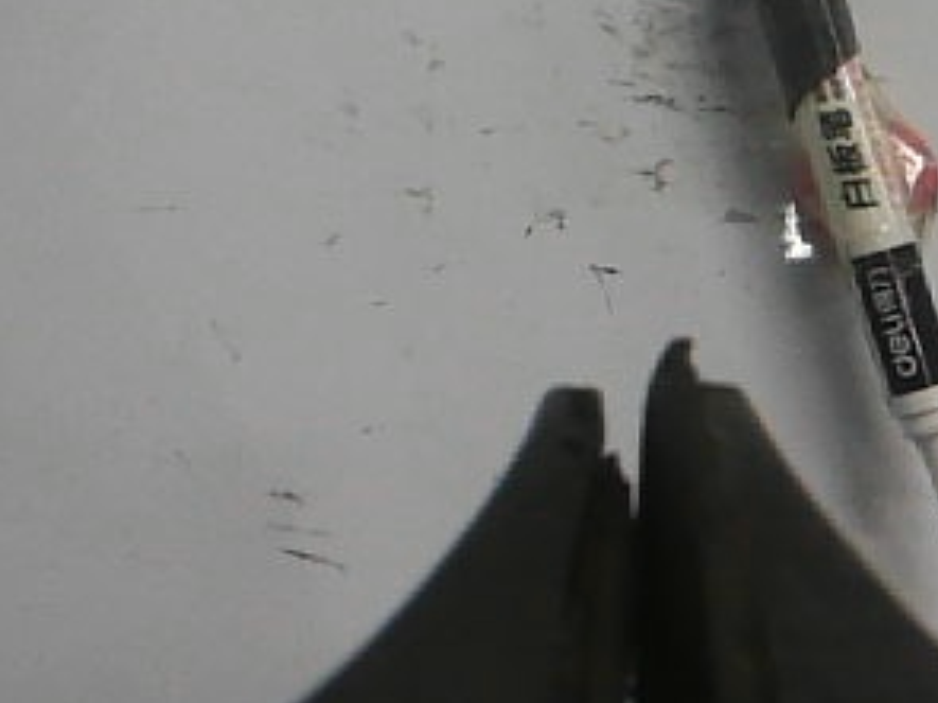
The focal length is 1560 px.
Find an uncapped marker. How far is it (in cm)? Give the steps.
Location: (860, 217)
Edges: (823, 223), (908, 194)
Apparent size = sqrt((908 - 823)**2 + (223 - 194)**2) = 90 px
True size ~ 1.8 cm
Depth = focal length * true size / apparent size = 1560 * 1.8 / 90 = 31.2 cm
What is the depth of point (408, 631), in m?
0.085
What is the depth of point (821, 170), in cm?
31.3
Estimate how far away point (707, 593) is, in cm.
9.2
